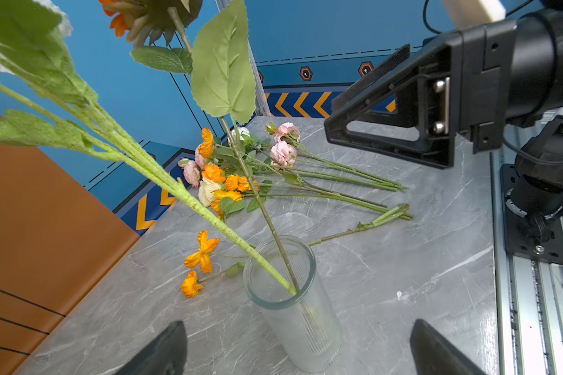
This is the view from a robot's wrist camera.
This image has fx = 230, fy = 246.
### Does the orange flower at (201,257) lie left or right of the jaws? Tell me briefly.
From what I can see, left.

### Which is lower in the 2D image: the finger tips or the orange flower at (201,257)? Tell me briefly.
The finger tips are lower in the 2D image.

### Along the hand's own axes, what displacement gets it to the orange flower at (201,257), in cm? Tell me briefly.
The gripper should go 17.8cm left, 19.4cm down and 28.2cm forward.

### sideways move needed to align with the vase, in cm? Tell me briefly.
Maybe 0.4cm right.

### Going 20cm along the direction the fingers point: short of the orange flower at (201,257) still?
yes

